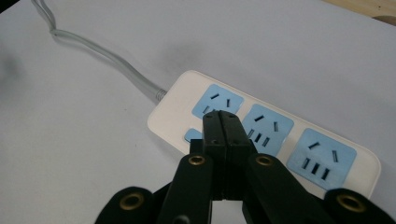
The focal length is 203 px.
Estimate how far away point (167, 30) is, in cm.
26.4
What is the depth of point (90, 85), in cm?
25.9
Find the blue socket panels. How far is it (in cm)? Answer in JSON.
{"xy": [270, 124], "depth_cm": 15.3}
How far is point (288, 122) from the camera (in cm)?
15.0
